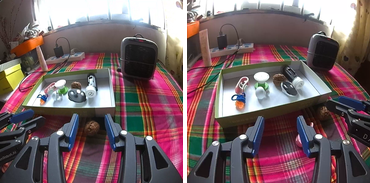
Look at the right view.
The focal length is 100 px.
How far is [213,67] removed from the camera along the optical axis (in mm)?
284

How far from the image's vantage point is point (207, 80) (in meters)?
0.229

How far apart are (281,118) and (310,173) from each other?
0.115 metres

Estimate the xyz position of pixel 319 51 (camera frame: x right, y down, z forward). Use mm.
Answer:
(137, -136, 282)

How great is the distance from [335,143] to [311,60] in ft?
0.971

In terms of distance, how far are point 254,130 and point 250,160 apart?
7.4 centimetres

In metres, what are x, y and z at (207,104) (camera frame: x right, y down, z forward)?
(-0.162, 0.028, 0.173)

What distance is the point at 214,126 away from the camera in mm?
141

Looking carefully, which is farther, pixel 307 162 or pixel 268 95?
pixel 268 95

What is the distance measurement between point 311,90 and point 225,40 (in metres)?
0.424

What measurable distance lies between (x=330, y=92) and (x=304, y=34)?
20.93 inches

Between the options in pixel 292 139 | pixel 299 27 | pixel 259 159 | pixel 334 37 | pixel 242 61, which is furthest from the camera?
pixel 334 37

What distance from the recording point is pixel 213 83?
22.2 cm

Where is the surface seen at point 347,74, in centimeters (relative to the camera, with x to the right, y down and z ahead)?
(34.2, -8.9, 37.8)

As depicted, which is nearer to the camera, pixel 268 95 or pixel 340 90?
pixel 268 95

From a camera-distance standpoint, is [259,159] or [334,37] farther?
[334,37]

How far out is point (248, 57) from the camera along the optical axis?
1.150 feet

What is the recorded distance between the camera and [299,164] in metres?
0.115

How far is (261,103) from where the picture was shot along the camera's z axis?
0.196 metres

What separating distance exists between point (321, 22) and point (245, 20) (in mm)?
530

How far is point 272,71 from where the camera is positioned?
276 mm

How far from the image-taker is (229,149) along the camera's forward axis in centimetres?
6.3

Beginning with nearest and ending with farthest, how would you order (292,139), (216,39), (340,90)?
1. (292,139)
2. (340,90)
3. (216,39)
